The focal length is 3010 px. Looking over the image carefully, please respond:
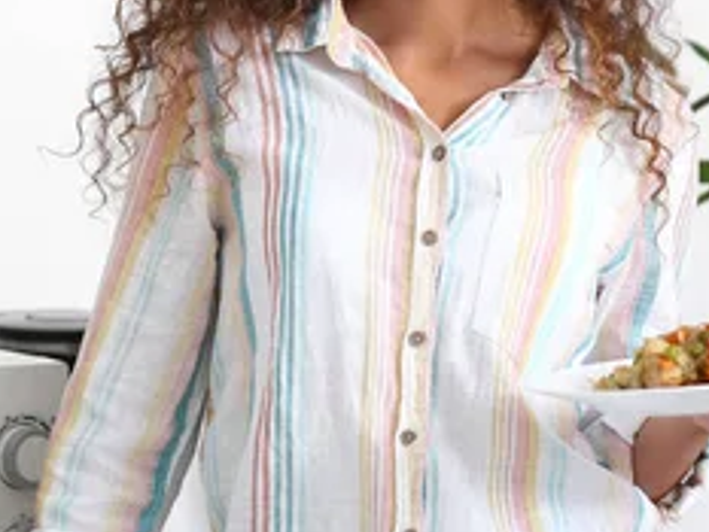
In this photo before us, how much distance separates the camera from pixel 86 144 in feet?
8.62

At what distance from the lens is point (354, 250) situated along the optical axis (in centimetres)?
191

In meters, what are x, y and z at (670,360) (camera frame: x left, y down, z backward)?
(-0.19, 0.06, -1.84)

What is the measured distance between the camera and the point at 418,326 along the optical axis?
1.91 m

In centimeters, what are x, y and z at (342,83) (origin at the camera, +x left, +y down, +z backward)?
(1, -12, -194)

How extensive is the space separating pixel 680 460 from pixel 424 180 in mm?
258

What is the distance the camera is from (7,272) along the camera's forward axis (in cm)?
263

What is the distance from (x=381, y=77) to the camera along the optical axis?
193 centimetres

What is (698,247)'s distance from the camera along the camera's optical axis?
3.01m

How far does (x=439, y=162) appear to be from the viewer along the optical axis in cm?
192

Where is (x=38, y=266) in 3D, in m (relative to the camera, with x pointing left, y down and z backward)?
(0.28, 0.00, -2.64)

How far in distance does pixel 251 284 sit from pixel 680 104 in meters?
0.32

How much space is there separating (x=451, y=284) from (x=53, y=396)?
43 cm

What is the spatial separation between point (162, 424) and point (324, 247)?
0.18m

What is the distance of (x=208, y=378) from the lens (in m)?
2.01

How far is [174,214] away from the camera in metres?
1.96

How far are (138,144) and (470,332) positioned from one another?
0.86 ft

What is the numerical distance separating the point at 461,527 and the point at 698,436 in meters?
0.17
